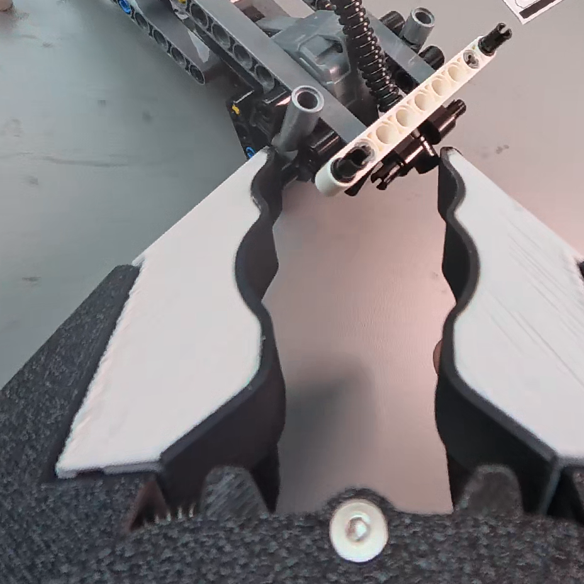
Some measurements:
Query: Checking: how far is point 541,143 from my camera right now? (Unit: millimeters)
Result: The depth is 213 millimeters.
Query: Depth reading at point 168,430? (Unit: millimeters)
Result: Its depth is about 72 millimeters.
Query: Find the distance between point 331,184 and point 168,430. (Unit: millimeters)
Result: Roughly 61 millimeters.
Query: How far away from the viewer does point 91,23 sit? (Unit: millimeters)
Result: Maybe 163 millimeters.
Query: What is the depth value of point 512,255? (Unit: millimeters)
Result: Close to 90 millimeters.
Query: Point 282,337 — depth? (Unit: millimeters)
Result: Its depth is about 162 millimeters.
